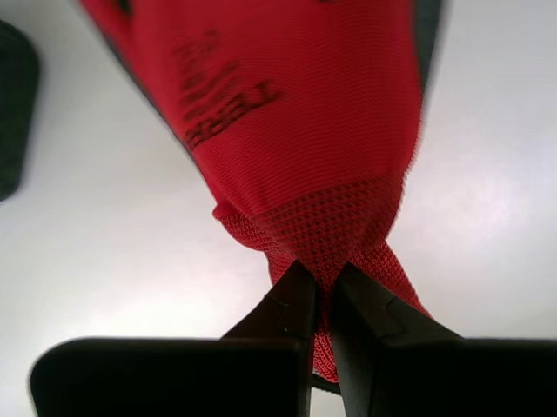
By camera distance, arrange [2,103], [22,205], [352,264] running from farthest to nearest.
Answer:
[22,205], [2,103], [352,264]

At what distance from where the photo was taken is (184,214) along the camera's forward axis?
25.4 cm

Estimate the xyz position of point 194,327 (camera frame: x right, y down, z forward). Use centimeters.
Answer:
(-7.9, 10.2, 29.0)

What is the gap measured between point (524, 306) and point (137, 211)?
33.4 cm

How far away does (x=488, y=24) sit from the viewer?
0.221 metres

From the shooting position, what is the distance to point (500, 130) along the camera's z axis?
0.796ft

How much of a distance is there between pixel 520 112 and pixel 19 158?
1.154 ft

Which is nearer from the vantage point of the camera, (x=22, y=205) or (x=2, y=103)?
(x=2, y=103)

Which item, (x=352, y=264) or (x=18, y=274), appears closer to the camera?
(x=352, y=264)

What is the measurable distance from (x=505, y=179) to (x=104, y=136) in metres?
0.293

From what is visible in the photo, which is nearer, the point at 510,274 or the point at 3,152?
the point at 3,152

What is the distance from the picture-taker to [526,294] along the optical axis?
291 millimetres

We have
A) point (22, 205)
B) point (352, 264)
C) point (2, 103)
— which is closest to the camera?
point (352, 264)

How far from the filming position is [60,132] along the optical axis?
22.9 centimetres

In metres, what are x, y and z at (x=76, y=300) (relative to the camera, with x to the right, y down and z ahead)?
(-0.174, 0.075, 0.277)

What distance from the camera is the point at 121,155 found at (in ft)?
0.780

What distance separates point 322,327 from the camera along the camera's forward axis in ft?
0.297

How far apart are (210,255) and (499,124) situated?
236 mm

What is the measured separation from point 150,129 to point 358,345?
0.699ft

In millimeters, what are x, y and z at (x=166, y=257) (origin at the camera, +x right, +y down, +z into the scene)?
(-95, 38, 266)

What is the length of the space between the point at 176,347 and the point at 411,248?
26.2 centimetres

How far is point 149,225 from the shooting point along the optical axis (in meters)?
0.256

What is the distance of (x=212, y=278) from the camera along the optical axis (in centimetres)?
27.4
